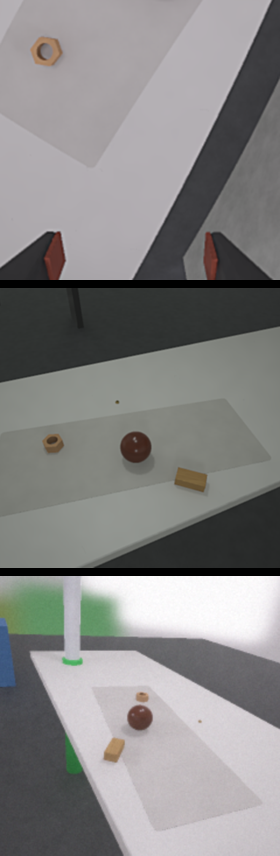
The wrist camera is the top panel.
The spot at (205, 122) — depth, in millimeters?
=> 488 mm.
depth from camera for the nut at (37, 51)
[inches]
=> 17.5 in.
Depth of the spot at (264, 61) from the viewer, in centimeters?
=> 105.8 cm.
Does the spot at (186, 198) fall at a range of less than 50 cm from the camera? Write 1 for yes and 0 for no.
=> 0
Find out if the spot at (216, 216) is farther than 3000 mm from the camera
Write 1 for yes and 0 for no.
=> 0
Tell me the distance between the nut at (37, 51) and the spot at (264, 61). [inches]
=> 33.5 in.
